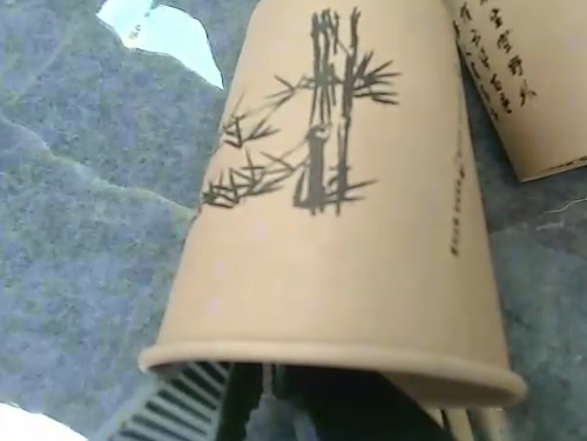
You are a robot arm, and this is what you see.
### distance camera pixel (x=359, y=415)
about 0.087 m

### Which is at a greater distance from the camera, the bamboo cup at (x=329, y=194) or pixel (x=514, y=155)?
pixel (x=514, y=155)

### is pixel (x=426, y=167) nearer to camera compared to pixel (x=135, y=108)
yep

### Which object, pixel (x=450, y=187) or pixel (x=339, y=348), has more distance to the camera?
pixel (x=450, y=187)

### distance from pixel (x=339, y=348) to the bamboo cup at (x=329, y=194)?
about 0.027 m

### depth of pixel (x=159, y=391)
about 0.092 m

### In three-dimensional space, how far apart are pixel (x=159, y=391) and pixel (x=426, y=167)?
about 0.062 m

### Not the pixel distance, the real one: how far is pixel (x=450, y=187) from pixel (x=135, y=108)?
about 0.096 m

